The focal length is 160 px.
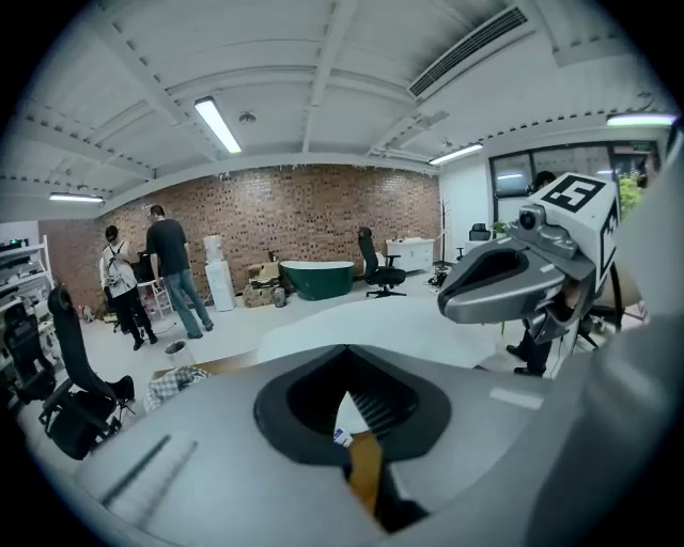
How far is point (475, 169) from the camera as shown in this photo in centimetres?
318.0

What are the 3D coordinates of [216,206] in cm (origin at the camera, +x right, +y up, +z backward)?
(-258.7, 123.5, -254.4)

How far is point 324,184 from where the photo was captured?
126.76 inches

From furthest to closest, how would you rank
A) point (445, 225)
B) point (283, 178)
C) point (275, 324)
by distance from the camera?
1. point (445, 225)
2. point (283, 178)
3. point (275, 324)

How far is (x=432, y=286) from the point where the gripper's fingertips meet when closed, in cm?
321.6

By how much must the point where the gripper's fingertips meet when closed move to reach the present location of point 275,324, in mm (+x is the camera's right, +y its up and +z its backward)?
(-1021, -712, -1964)

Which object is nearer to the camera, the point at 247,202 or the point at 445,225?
the point at 247,202

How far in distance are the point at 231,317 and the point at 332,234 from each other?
2.50 metres

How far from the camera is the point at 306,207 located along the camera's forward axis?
3155 millimetres

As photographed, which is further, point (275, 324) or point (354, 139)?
point (354, 139)

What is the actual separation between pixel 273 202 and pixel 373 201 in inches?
88.55

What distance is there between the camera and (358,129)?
2.64 m

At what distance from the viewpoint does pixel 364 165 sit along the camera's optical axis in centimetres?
343.3

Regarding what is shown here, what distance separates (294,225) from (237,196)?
4.285 ft

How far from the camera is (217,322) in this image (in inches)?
82.63

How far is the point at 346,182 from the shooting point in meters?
3.39

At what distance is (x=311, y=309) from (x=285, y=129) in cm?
325.6

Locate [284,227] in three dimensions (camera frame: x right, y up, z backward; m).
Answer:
(-1.264, 0.850, -3.058)

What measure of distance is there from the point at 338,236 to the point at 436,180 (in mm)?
3705

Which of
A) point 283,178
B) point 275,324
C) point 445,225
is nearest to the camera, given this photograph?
point 275,324

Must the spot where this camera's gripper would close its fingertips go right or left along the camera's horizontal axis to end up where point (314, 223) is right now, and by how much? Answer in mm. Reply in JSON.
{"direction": "left", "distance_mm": 701}

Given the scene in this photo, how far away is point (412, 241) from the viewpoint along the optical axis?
3659 mm

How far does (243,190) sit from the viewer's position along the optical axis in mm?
2679

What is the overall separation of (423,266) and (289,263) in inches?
122.42

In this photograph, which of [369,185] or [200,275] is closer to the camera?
[200,275]

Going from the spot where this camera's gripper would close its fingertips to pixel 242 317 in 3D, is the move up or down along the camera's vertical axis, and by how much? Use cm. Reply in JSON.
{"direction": "down", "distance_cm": 72.4}

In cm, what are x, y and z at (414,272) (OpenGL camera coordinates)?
(164.5, -8.9, -386.3)
